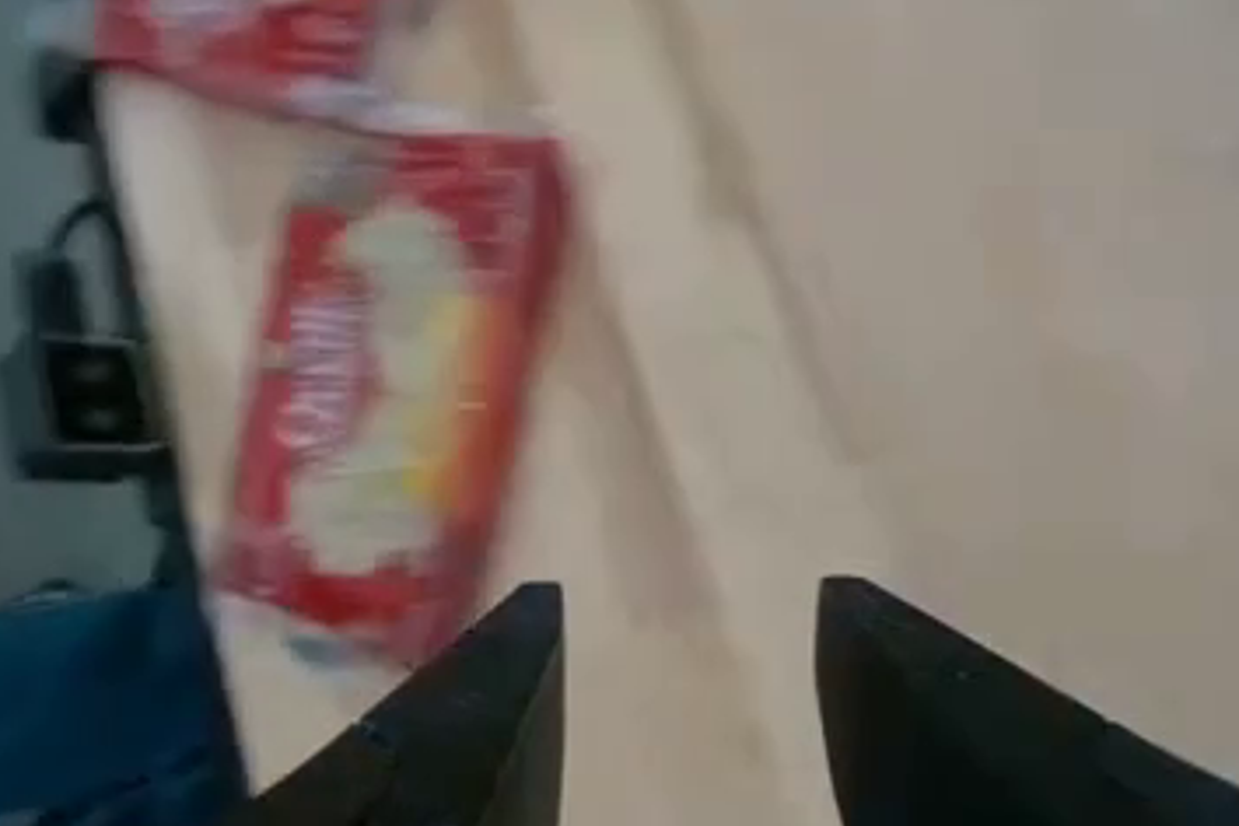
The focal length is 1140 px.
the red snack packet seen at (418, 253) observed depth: 34 cm
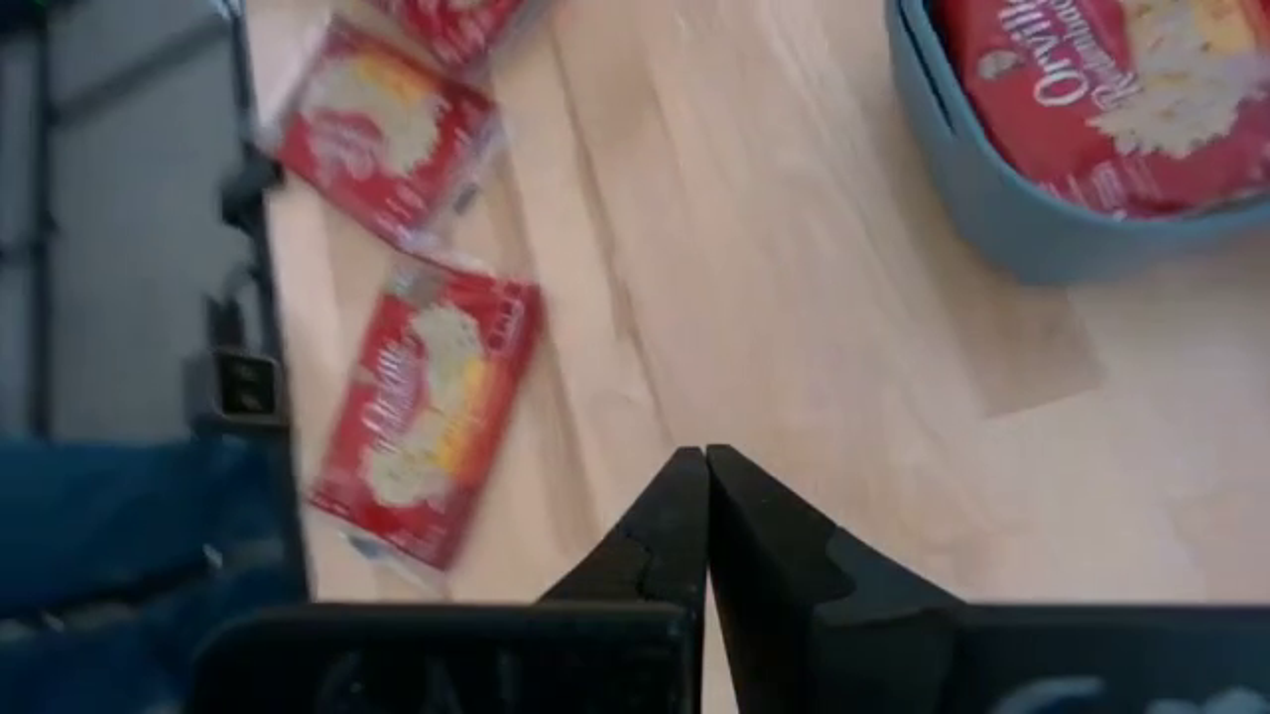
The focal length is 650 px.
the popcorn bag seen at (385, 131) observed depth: 40 cm
